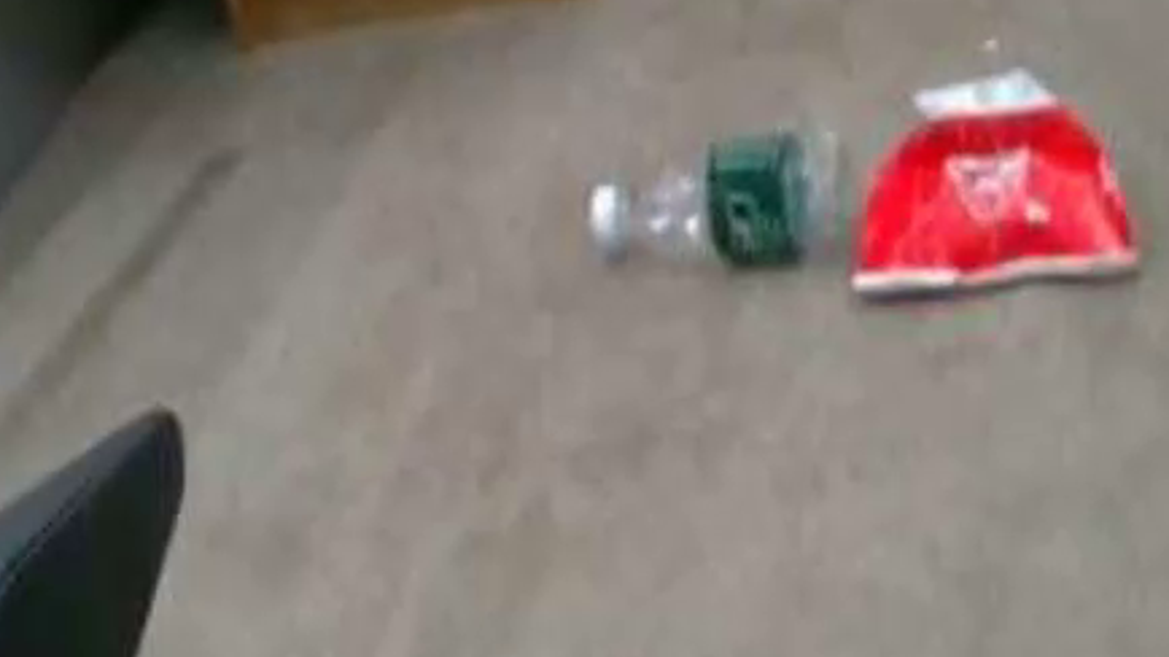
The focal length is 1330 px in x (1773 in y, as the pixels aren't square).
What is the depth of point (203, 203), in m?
1.179
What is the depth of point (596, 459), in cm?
78.3
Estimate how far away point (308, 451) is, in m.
0.863
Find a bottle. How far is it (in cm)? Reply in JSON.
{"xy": [758, 205], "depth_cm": 86.1}
